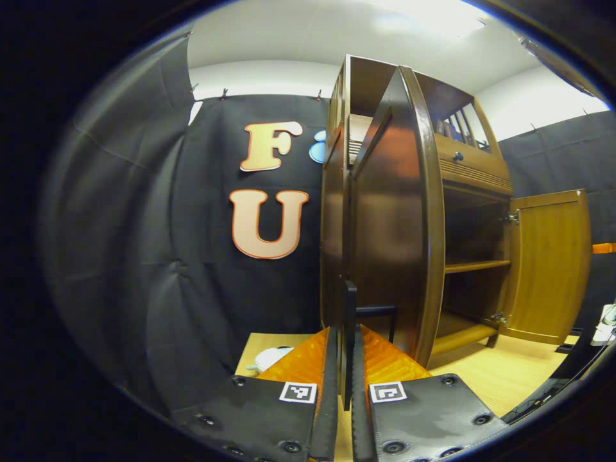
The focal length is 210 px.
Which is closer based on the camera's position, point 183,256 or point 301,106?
point 183,256

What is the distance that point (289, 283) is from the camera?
87.5cm

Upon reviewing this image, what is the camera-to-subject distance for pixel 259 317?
87.4cm

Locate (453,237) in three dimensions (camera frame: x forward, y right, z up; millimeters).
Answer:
(685, 592, -27)

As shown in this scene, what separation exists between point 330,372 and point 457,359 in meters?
0.65

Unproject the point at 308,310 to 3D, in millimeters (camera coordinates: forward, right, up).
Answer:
(875, -9, -413)

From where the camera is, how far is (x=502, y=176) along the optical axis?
1.274ft

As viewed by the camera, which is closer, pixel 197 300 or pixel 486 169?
pixel 486 169

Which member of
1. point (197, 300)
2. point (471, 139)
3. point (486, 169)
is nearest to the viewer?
point (486, 169)

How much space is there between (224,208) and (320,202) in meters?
0.44

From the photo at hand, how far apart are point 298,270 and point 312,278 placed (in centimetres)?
7.4

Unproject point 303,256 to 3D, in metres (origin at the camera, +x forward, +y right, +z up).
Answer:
(0.875, -0.022, -0.123)

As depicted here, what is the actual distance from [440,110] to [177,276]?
144.5 centimetres

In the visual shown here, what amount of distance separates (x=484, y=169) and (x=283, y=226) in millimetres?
777

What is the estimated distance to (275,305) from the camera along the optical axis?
877 millimetres

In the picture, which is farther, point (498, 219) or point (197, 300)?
point (197, 300)

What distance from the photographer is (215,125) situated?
2.964ft

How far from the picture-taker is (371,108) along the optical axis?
31.30 inches

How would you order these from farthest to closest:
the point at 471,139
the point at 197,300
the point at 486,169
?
the point at 197,300 → the point at 471,139 → the point at 486,169

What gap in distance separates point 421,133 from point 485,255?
26.16 inches

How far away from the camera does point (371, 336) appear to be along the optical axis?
11.1cm

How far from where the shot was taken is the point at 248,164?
88.4 centimetres

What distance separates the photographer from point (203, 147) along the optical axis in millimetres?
876
